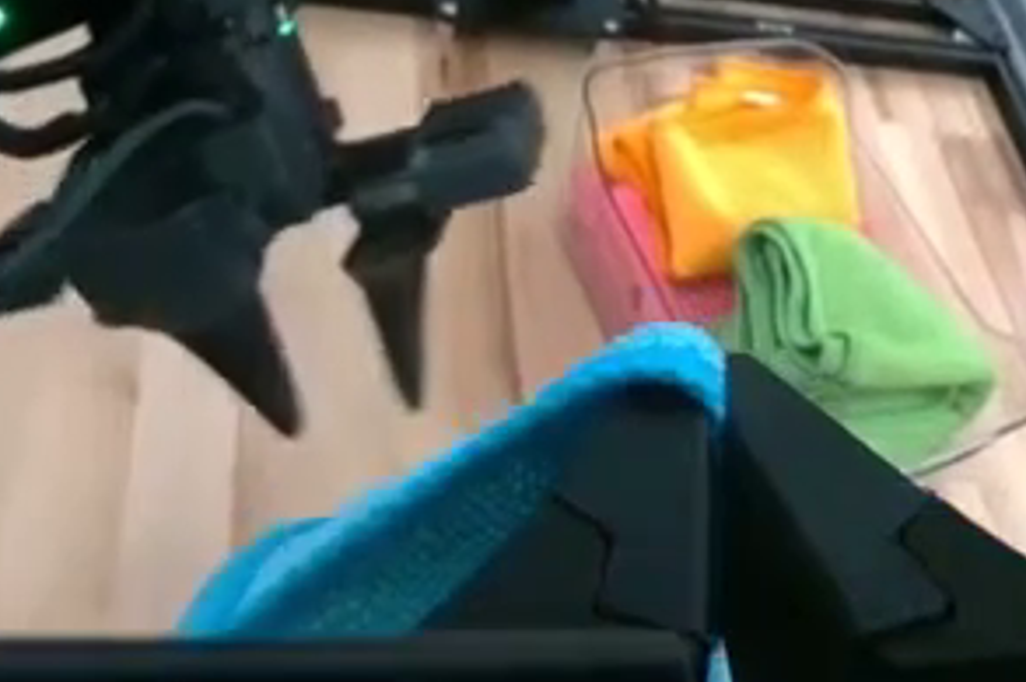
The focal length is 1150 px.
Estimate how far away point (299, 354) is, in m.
0.565
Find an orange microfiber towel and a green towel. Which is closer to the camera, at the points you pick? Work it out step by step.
Orange microfiber towel: at (733, 159), depth ≈ 58.4 cm
Green towel: at (842, 323), depth ≈ 51.0 cm
Depths: 51.0 < 58.4
Closer: green towel
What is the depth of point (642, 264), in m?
0.569
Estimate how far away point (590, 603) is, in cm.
6.2
